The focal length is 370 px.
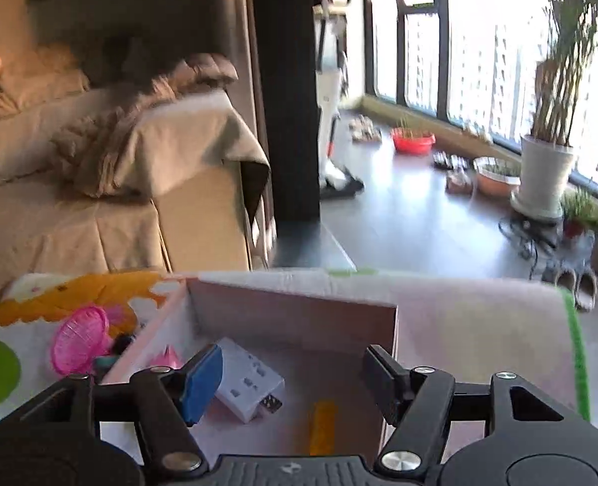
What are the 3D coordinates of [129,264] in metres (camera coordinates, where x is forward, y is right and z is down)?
(0.900, -0.441, 0.052)

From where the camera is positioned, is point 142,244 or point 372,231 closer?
point 142,244

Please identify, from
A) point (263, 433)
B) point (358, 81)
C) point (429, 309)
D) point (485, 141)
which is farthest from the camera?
point (358, 81)

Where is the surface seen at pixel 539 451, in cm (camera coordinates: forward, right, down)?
(5.0, 4.4, 3.7)

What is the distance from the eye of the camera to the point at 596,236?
1.236m

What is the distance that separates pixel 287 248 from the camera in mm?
1466

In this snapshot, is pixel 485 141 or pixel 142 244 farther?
pixel 485 141

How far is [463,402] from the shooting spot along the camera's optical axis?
83 mm

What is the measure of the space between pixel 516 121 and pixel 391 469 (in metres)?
2.689

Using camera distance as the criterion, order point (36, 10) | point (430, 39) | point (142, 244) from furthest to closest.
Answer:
point (430, 39), point (36, 10), point (142, 244)

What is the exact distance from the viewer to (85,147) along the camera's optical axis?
0.976m

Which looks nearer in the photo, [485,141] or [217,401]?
[217,401]

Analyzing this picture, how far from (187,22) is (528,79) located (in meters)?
2.034

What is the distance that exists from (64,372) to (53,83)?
1368 mm

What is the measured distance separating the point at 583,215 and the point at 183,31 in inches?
75.40

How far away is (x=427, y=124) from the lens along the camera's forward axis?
283.5cm

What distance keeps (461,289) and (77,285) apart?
0.487 m

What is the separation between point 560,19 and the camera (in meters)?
1.196

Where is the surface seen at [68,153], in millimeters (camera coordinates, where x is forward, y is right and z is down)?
(992, -723, -291)

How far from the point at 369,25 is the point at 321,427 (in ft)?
13.449

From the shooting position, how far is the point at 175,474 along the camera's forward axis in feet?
0.166

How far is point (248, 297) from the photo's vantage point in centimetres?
32.0

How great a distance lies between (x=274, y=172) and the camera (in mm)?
1479
